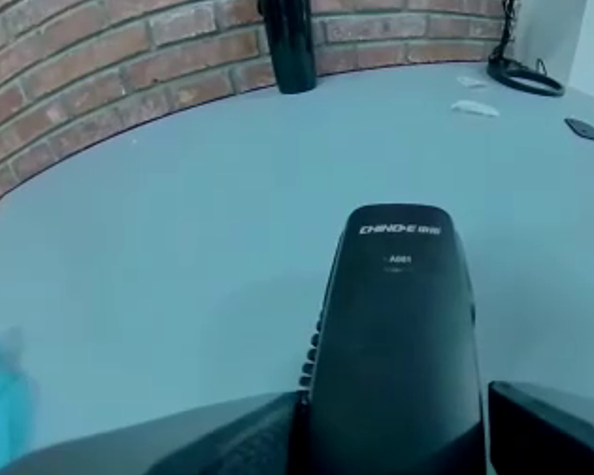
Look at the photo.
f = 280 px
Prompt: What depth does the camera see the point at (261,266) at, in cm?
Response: It's roughly 19.1 centimetres from the lens.

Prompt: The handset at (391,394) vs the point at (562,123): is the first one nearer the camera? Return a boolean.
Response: true

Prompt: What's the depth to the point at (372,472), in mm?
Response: 68 millimetres.

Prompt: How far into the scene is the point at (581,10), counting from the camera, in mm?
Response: Estimated at 321 millimetres.

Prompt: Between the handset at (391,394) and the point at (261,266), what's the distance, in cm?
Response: Best guess: 12.5 centimetres.

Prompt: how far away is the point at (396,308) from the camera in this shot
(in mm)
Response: It's 96 millimetres away.

